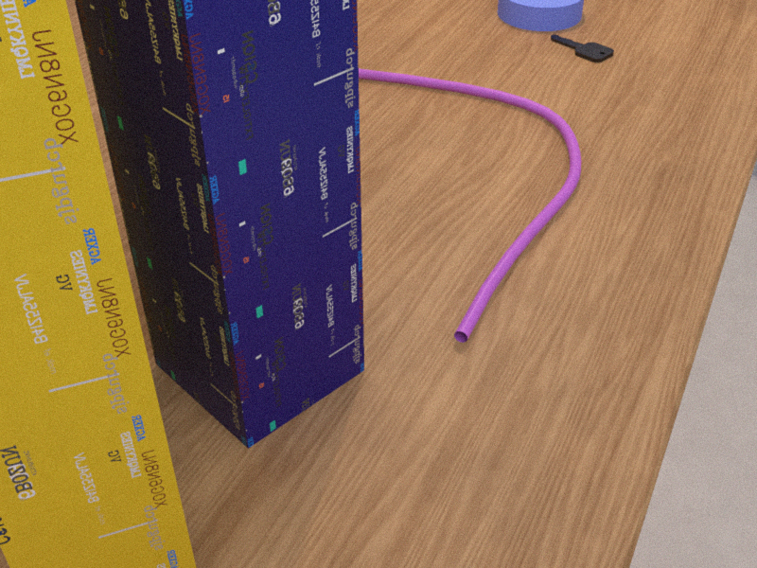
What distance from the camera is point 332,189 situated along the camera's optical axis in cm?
34.2

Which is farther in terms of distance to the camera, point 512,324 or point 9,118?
point 512,324

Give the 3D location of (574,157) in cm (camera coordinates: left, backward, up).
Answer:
(-11.9, -54.7, 7.6)

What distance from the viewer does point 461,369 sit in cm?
41.7

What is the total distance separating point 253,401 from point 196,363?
32 millimetres

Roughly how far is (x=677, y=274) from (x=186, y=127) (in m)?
0.286

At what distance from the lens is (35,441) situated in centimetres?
25.5

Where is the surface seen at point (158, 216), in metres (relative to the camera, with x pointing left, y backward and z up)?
(0.083, -0.340, 0.025)

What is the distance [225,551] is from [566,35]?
503 mm

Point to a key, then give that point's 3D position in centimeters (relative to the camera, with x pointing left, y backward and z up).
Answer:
(586, 49), at (-15.4, -67.1, 17.4)

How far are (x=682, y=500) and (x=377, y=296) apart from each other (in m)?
0.963

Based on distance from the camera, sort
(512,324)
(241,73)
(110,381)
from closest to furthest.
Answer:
1. (110,381)
2. (241,73)
3. (512,324)

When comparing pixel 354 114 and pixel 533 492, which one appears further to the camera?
pixel 533 492

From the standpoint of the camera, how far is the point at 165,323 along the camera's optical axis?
1.268ft

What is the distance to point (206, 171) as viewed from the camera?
295 mm

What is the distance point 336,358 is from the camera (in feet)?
1.298

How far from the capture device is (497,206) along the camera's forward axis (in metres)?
0.519

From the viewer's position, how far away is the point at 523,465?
374mm
